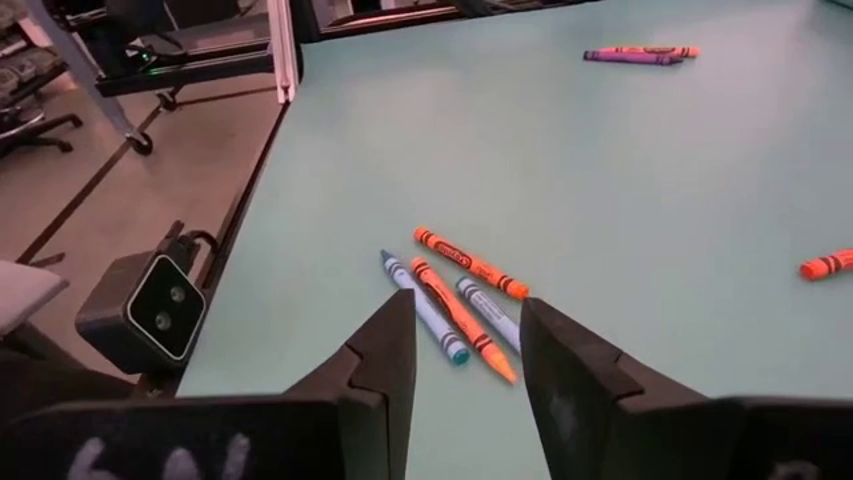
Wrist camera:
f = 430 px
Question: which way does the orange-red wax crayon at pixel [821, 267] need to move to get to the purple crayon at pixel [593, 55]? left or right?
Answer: left

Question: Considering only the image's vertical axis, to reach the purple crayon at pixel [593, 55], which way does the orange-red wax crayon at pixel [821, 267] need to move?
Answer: up

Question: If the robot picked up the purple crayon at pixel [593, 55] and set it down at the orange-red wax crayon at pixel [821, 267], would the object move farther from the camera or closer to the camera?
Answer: closer

